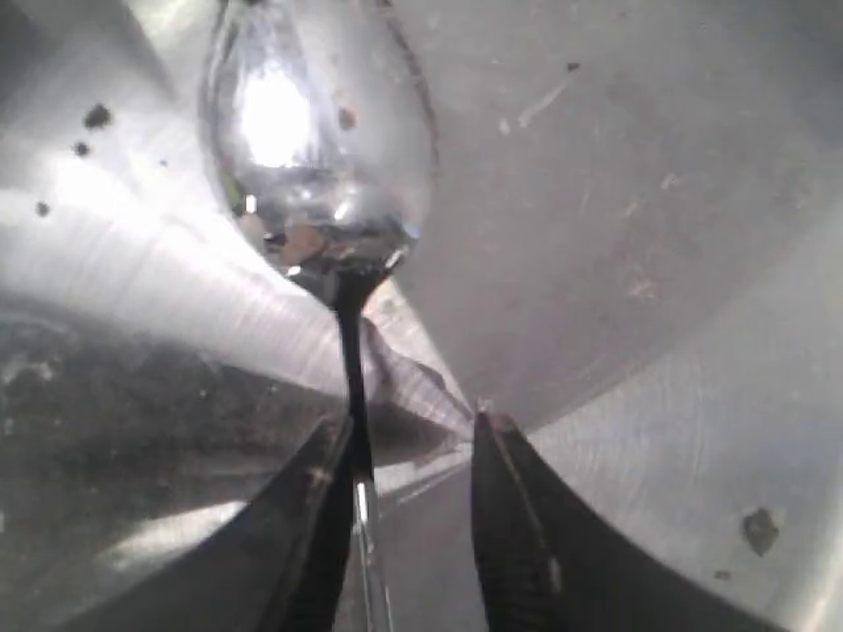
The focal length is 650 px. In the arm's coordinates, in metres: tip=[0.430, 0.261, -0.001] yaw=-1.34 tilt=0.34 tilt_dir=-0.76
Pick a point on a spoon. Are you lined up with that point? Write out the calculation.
Spoon: at (306, 181)
Going straight down, the gripper lands at: (403, 439)
Error right in the image ≈ -0.020 m
Error up in the image ≈ 0.051 m
Image right, in the arm's axes = (cos(yaw), sin(yaw)) = (cos(-1.34), sin(-1.34)) = (0.229, -0.973)
Image up, in the arm's axes = (-sin(yaw), cos(yaw)) = (0.973, 0.229)
Move = error right · image right + error up · image up = -0.020 · (0.229, -0.973) + 0.051 · (0.973, 0.229) = (0.045, 0.031) m
New position = tip + move = (0.430, 0.261) + (0.045, 0.031) = (0.475, 0.292) m
Length of the move = √(0.045² + 0.031²) = 0.055 m
Lined up (within 0.02 m)? 0.055 ≥ 0.02, so no
